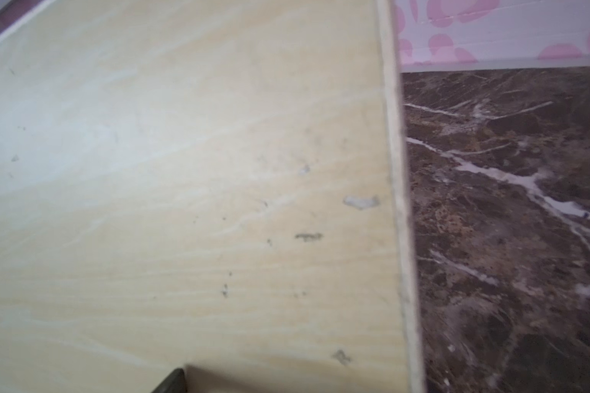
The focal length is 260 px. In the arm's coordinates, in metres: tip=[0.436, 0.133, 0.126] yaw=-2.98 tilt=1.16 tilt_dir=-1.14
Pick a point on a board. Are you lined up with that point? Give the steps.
Board: at (167, 206)
Spot straight below the gripper: (304, 358)
Error right in the picture ~ -0.017 m
Error up in the picture ~ 0.035 m
Picture right, in the arm's axes = (cos(yaw), sin(yaw)) = (cos(-2.98), sin(-2.98)) = (-0.987, -0.161)
Picture up, in the arm's axes = (-sin(yaw), cos(yaw)) = (0.161, -0.987)
Move = error right * picture right + error up * picture up = -0.017 * (-0.987, -0.161) + 0.035 * (0.161, -0.987) = (0.022, -0.032) m
New position = tip + move = (0.436, 0.133) + (0.022, -0.032) = (0.458, 0.101) m
Length of the move = sqrt(0.022**2 + (-0.032)**2) = 0.039 m
Lined up (within 0.02 m)? 0.039 >= 0.02, so no
